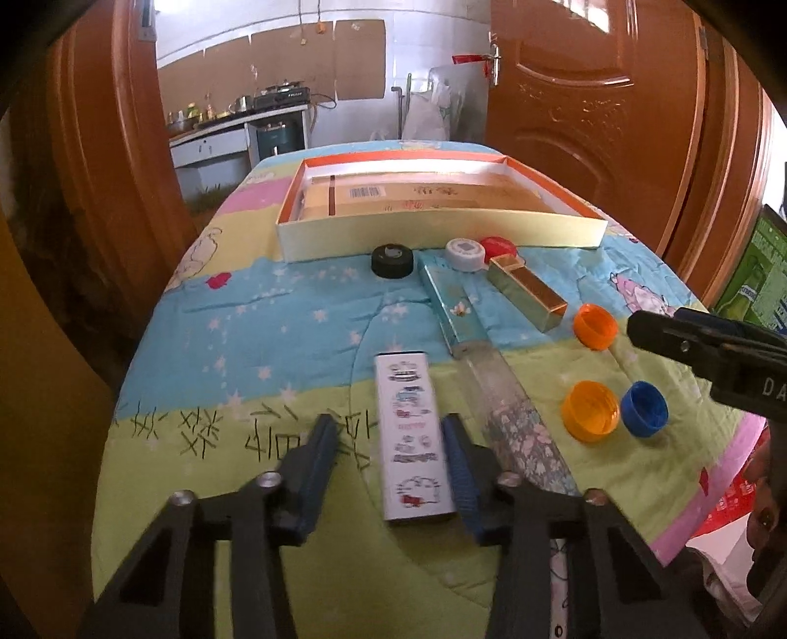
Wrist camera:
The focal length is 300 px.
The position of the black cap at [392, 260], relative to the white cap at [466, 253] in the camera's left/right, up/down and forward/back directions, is 5.2 cm left, 0.7 cm down and 0.3 cm back.
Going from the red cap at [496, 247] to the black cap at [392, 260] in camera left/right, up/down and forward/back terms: 7.9 cm left, 1.7 cm down and 1.3 cm back.
